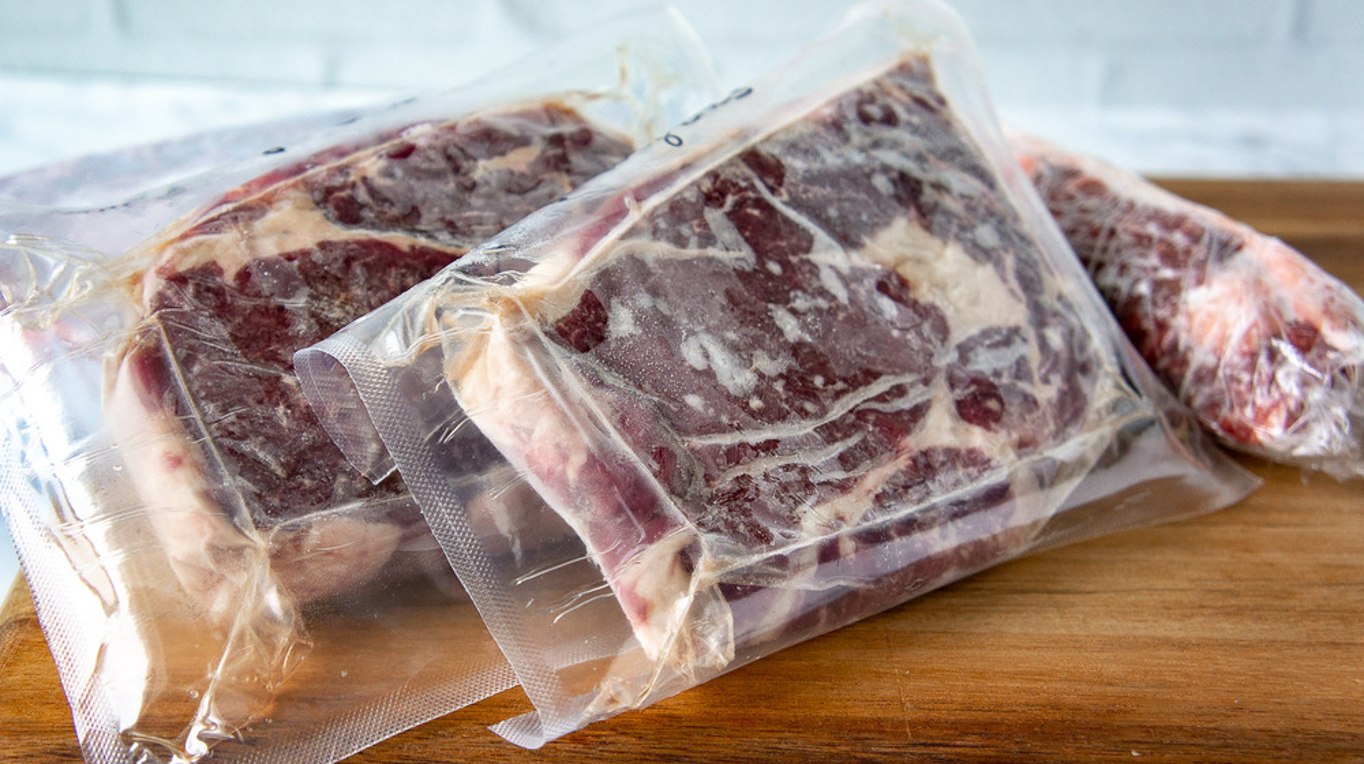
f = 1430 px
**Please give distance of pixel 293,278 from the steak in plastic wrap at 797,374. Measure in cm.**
~13.1 cm

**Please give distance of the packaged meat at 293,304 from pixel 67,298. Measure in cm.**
~5.3 cm

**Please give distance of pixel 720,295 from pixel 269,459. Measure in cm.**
~11.8 cm

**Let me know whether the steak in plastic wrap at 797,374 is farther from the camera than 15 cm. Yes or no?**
yes

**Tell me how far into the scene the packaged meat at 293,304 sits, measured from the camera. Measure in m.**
~0.363 m

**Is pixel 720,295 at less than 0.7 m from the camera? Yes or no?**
yes

